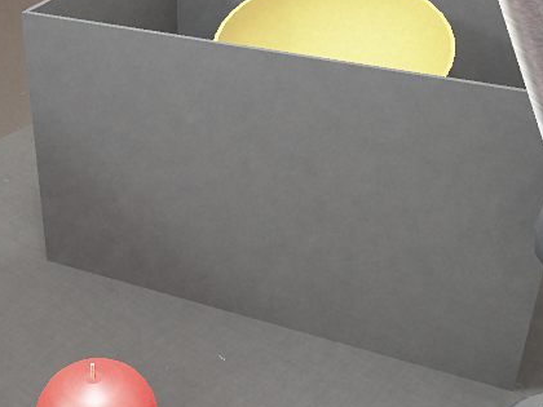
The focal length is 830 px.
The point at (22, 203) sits 77.3 centimeters from the camera.
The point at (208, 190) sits 60.3 centimeters from the camera.
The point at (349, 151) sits 54.8 centimeters from the camera.
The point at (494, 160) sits 51.8 centimeters from the camera.
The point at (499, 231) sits 54.0 centimeters from the camera.
